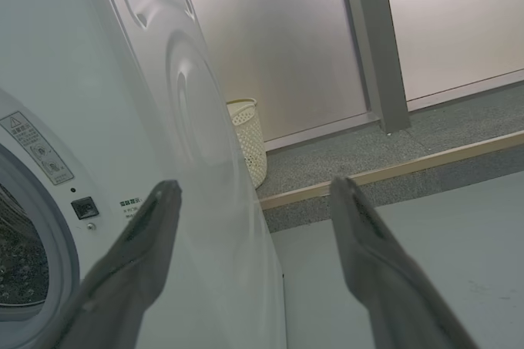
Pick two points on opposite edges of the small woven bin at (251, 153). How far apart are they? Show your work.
Physical size ≈ 26.7 cm
Edges: (240, 100), (258, 186)
Size in the image = √((258 − 240)² + (186 − 100)²) = 88 px
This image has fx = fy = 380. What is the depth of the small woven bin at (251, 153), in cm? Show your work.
Depth = focal length × physical size / size in the image = 380 × 26.7 / 88 = 115.3 cm
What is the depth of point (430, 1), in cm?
125.8
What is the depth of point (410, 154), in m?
1.089
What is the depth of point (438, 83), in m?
1.346
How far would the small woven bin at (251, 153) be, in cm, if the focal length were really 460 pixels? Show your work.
Depth = focal length × physical size / size in the image = 460 × 26.7 / 88 = 139.6 cm
